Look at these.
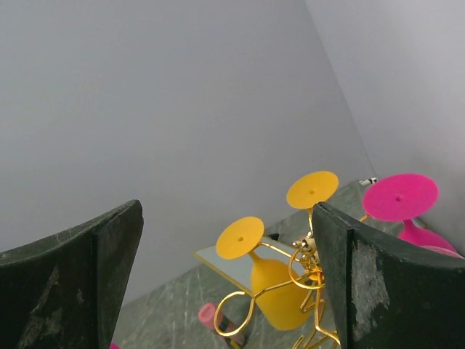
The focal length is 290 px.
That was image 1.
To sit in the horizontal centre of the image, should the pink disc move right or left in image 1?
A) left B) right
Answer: A) left
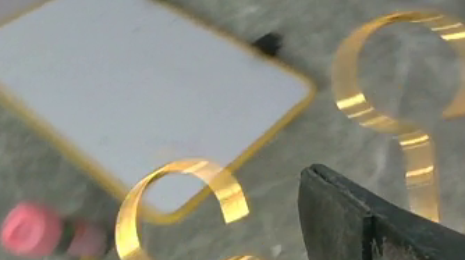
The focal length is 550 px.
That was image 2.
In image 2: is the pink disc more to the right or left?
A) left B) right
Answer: A) left
